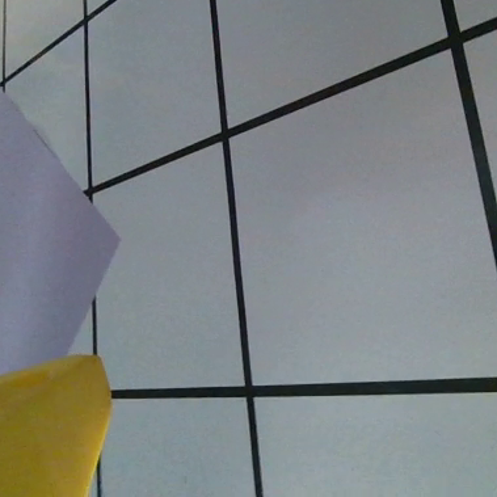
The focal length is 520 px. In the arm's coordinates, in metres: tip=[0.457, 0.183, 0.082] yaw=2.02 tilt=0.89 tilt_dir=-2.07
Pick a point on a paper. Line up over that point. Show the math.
Paper: at (21, 253)
Going straight down, the gripper lands at: (465, 349)
Gap right in the image ~ -0.264 m
Gap up in the image ~ 0.045 m
Image right, in the arm's axes = (cos(yaw), sin(yaw)) = (cos(2.02), sin(2.02)) = (-0.434, 0.901)
Image up, in the arm's axes = (-sin(yaw), cos(yaw)) = (-0.901, -0.434)
Move = gap right * image right + gap up * image up = -0.264 * (-0.434, 0.901) + 0.045 * (-0.901, -0.434) = (0.074, -0.257) m
Target = tip + move = (0.457, 0.183) + (0.074, -0.257) = (0.531, -0.074) m
Length of the move = sqrt(0.074**2 + (-0.257)**2) = 0.267 m
Lined up already (within 0.02 m)? 0.267 >= 0.02, so no
